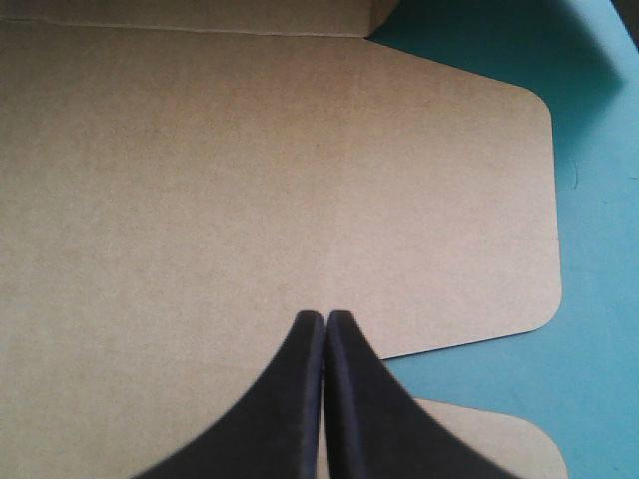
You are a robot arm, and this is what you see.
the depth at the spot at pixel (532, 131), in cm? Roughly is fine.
24cm
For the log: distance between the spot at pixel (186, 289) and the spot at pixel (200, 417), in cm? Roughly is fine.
5cm
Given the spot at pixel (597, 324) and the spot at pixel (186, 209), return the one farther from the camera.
the spot at pixel (186, 209)
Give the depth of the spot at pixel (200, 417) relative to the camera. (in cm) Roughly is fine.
20cm
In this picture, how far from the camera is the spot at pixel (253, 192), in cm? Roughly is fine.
24cm
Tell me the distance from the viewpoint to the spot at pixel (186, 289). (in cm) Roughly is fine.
22cm
